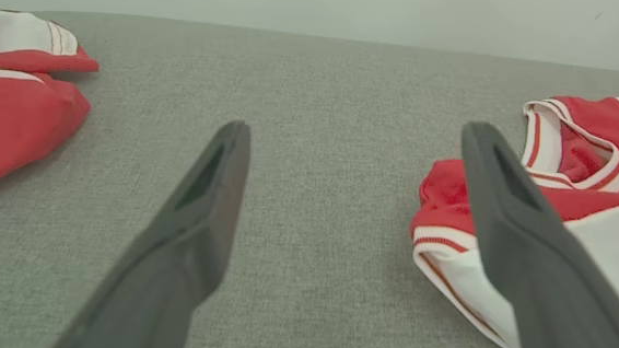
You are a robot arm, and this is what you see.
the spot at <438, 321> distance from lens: 22.3 cm
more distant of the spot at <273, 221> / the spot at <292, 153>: the spot at <292, 153>
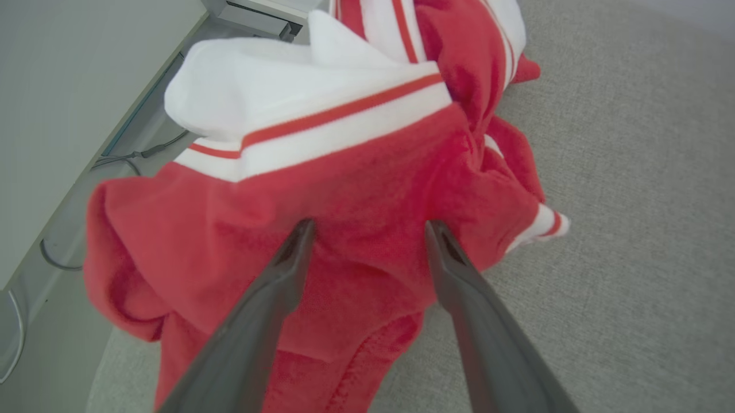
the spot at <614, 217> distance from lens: 11.9 cm
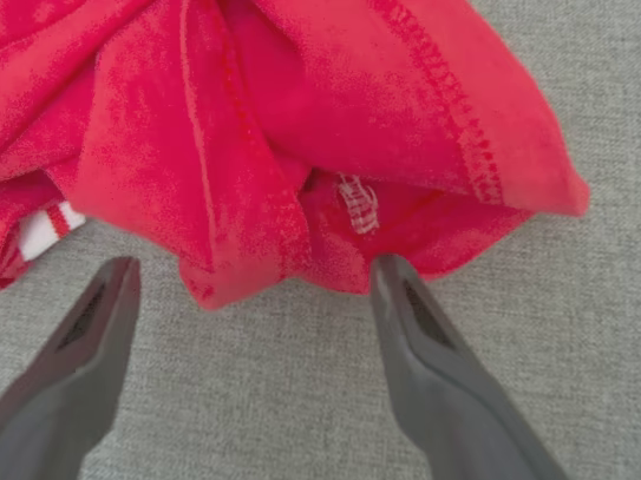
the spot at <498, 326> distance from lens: 13.8 cm
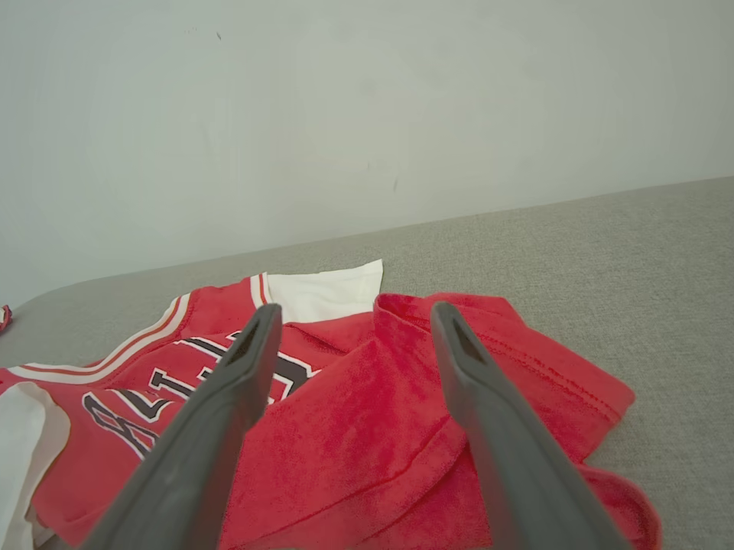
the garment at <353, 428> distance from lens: 17.5 cm
